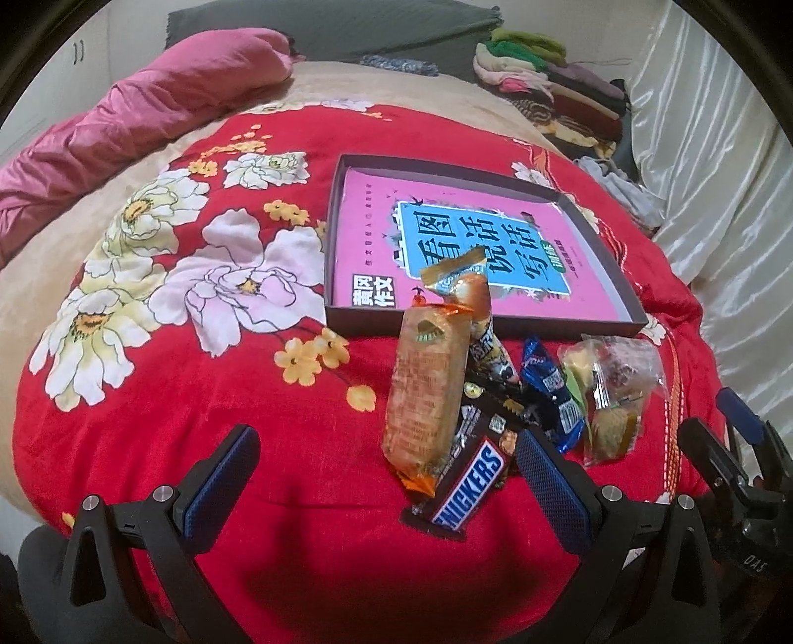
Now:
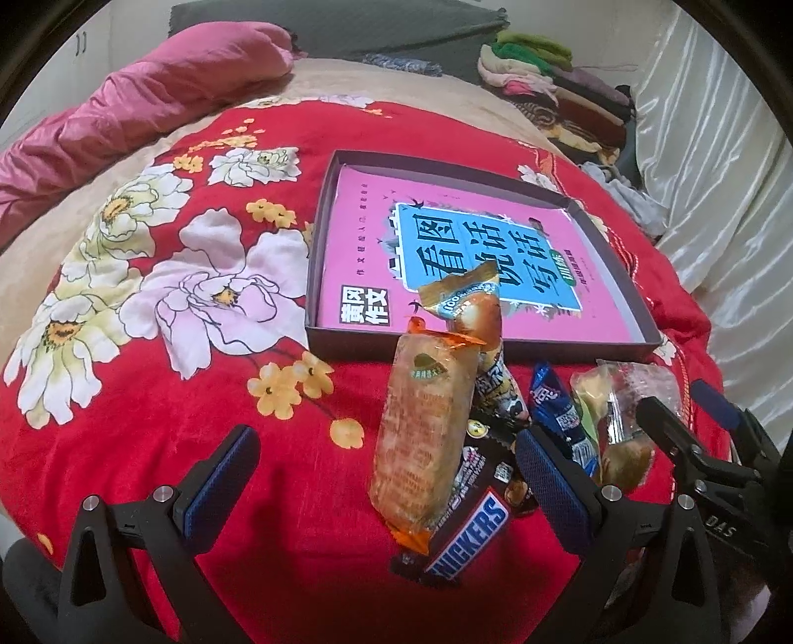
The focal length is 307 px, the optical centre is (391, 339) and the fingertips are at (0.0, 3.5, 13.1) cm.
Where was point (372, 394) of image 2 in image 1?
[383, 363]
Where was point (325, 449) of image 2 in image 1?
[342, 412]
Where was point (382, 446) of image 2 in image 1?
[392, 403]
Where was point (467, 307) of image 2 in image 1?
[460, 285]
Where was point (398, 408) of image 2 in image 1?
[405, 369]
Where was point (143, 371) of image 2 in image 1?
[174, 353]
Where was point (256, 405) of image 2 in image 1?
[282, 374]
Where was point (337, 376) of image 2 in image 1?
[352, 348]
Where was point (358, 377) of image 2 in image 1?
[369, 350]
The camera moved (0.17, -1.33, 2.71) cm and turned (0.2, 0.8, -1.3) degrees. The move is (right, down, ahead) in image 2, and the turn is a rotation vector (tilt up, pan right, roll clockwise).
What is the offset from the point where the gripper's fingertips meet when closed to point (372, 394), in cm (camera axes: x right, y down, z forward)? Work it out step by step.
Same point in image 1: (383, 363)
Lens distortion: small
With the camera's turn undone = (383, 363) rotated by (-0.2, -0.8, 1.3) degrees = (378, 364)
Shift in y = 364 - 394 = -30 px
Pixels from centre = 364 - 339 = 25 px
Depth = (focal length · move down - pixels from centre · move ahead) / shift = (307 · (-1.33) - 25 · 2.71) / (-30) = (-408.31 - 67.75) / (-30) = -476.06 / (-30) = 15.9 cm
Right of the camera = (x - centre x) · depth / focal length = (372 - 391) · 15.9 / 307 = -1.0 cm
Down from the camera = (y - centre y) · depth / focal length = (394 - 339) · 15.9 / 307 = 2.8 cm
From the fingertips = (right, down, depth) - fingertips = (-1.0, 2.8, 15.9) - (0.0, 3.5, 13.1) = (-1.0, -0.7, 2.8) cm
Would closing now pinch that exact spot? no
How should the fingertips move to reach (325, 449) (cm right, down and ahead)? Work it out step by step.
Same point in image 1: (342, 412)
Lens distortion: too large to triangulate
Depth by eye ≈ 14.2 cm
Right of the camera ≈ -3.2 cm
Down from the camera ≈ 5.4 cm
From the fingertips = (right, down, depth) - fingertips = (-3.2, 5.4, 14.2) - (0.0, 3.5, 13.1) = (-3.2, 1.9, 1.1) cm
Would closing now pinch that exact spot? no
